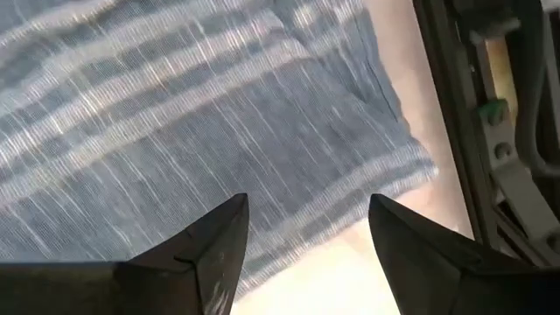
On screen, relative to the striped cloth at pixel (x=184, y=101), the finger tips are lower.
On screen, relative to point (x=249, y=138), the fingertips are lower.
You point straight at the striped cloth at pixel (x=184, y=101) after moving 58 mm to the left and 33 mm up.
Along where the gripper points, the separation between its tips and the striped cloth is 42 mm.
